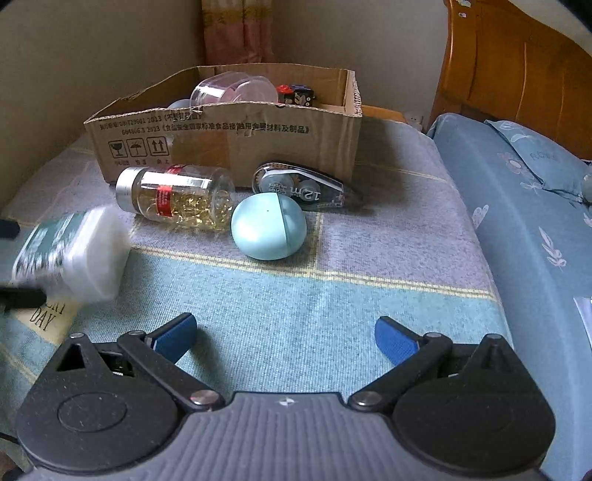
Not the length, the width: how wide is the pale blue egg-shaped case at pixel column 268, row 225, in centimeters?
5.2
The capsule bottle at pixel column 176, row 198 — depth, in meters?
0.176
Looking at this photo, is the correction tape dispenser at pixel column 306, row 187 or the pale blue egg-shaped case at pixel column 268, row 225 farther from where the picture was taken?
correction tape dispenser
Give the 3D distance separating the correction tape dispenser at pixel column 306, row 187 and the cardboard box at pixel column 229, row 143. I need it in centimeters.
6.8
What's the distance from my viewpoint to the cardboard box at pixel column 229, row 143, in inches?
7.8
